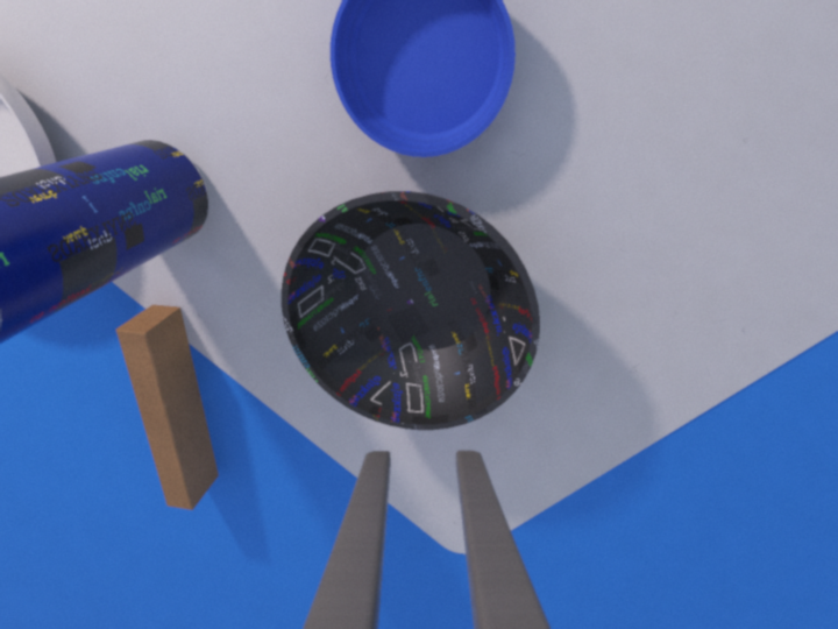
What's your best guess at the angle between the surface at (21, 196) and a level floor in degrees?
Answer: 90
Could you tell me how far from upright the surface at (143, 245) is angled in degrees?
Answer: 0
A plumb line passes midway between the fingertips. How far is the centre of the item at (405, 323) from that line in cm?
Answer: 3.5
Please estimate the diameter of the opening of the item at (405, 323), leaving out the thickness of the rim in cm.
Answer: 11.2
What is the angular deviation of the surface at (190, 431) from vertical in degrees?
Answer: 0
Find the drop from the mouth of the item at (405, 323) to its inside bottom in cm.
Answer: 3.7
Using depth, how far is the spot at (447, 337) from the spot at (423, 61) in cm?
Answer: 13.2
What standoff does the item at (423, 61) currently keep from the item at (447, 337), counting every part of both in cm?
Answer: 1.7
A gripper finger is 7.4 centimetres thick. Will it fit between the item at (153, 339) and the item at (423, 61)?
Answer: yes
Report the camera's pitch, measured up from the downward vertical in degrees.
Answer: 29
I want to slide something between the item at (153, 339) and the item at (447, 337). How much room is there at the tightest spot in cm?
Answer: 9.0
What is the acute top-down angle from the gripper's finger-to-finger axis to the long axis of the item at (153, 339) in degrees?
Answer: 90
